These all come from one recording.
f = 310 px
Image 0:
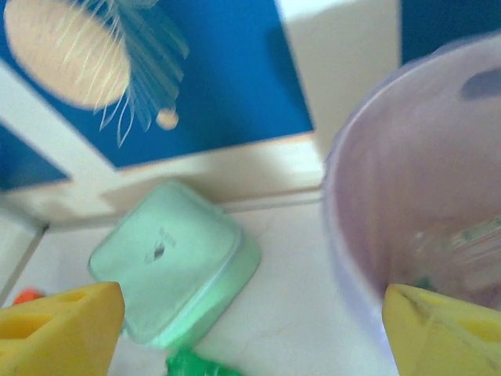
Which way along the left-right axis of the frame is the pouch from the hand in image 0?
Left.
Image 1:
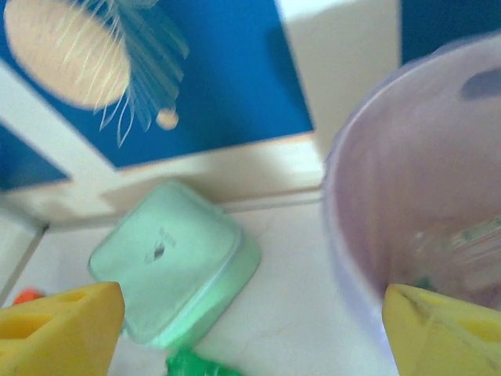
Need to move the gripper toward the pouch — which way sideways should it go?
Left.
